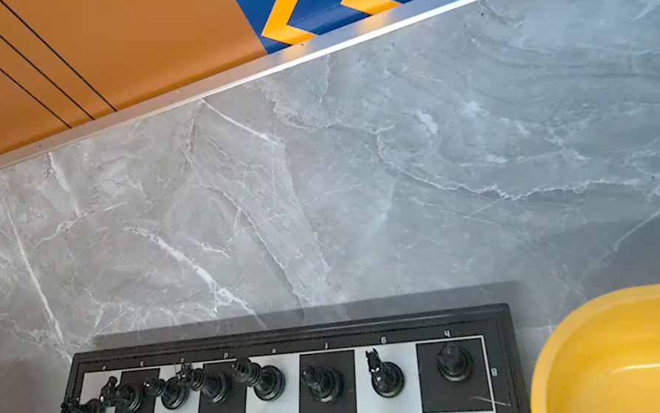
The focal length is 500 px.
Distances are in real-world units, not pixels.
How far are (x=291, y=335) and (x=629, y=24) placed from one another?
0.29 meters

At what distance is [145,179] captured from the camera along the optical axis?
463mm

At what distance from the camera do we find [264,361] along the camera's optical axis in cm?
31.5

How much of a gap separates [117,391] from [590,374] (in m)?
0.28

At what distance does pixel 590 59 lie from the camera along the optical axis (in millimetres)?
354

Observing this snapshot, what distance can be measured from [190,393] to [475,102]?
274 millimetres

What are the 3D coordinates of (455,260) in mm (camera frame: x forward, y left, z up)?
(323, -76, -32)

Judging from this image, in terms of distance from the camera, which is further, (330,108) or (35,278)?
(35,278)

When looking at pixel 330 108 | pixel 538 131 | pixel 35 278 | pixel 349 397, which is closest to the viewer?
pixel 349 397

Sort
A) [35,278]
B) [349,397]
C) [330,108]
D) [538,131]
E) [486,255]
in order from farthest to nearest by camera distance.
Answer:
[35,278]
[330,108]
[538,131]
[486,255]
[349,397]

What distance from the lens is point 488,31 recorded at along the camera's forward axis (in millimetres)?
395

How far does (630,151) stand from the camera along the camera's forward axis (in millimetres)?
318

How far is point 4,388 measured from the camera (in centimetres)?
41.0

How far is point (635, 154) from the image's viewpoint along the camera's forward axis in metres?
0.32

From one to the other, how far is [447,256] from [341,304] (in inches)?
2.91

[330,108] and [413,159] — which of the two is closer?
[413,159]

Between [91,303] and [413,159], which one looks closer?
[413,159]

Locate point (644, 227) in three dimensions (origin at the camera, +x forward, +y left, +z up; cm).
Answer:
(29.6, -17.0, -1.1)

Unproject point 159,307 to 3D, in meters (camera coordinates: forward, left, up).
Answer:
(0.390, 0.140, -0.077)

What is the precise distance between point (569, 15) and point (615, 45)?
4.0 centimetres

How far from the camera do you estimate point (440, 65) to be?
397 mm

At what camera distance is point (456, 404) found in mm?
267

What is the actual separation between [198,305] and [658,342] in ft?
0.93
